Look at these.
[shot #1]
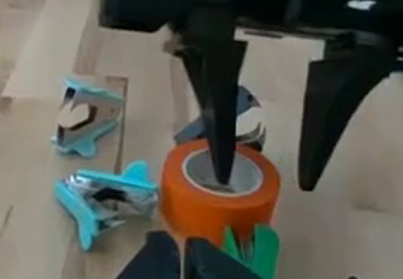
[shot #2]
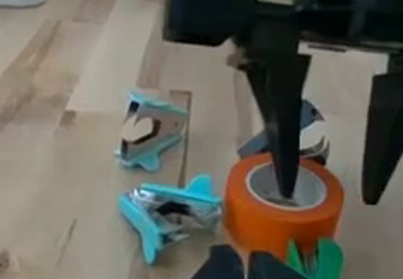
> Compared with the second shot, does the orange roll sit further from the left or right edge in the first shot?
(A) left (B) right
B
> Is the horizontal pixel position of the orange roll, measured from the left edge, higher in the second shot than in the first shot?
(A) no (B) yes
B
